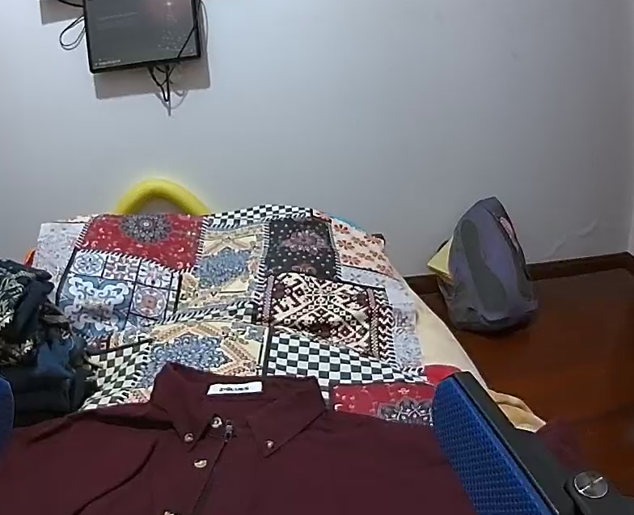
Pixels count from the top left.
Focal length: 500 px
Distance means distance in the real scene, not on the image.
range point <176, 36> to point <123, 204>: 64 centimetres
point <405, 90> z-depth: 169 centimetres
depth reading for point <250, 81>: 162 centimetres
